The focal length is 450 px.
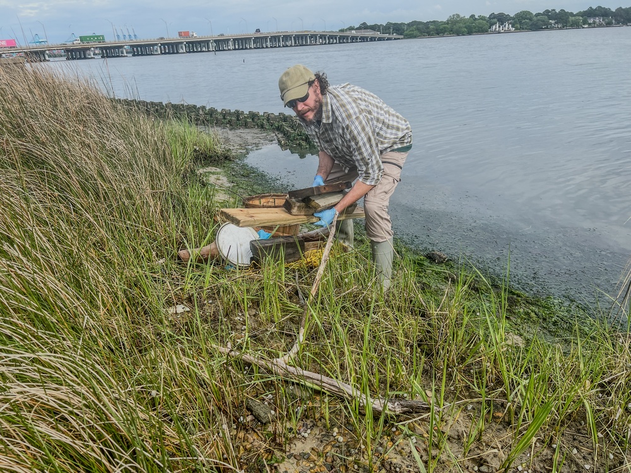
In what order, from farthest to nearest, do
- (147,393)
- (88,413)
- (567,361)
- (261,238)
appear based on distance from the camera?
(261,238) > (567,361) > (147,393) > (88,413)

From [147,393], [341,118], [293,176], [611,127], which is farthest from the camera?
[611,127]

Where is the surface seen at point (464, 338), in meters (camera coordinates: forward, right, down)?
(3.30, 1.09, 0.75)

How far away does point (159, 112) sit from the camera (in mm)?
14750

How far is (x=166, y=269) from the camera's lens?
3715 millimetres

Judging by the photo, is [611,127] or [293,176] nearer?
[293,176]

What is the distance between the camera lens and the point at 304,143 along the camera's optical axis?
11.6m

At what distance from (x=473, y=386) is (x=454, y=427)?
361mm

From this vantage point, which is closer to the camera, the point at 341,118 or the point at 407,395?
the point at 407,395

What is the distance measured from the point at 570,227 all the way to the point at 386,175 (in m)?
3.75

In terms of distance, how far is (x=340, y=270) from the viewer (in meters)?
3.96

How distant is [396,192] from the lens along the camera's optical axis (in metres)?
8.19

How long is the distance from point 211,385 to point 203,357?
0.78 ft

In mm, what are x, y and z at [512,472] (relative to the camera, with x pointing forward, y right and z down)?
(2330, 1020, 1222)

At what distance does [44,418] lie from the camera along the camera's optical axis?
1.85 metres

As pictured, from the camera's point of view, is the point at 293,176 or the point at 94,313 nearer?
the point at 94,313

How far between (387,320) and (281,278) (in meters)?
1.00

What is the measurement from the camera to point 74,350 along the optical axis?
2.22 meters

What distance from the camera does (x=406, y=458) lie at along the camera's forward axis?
240 centimetres

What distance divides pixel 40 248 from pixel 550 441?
3371mm

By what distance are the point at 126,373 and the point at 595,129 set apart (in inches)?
513

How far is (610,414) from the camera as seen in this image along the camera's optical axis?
8.80 feet

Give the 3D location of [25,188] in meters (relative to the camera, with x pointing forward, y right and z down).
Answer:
(3.22, -2.07, -0.34)
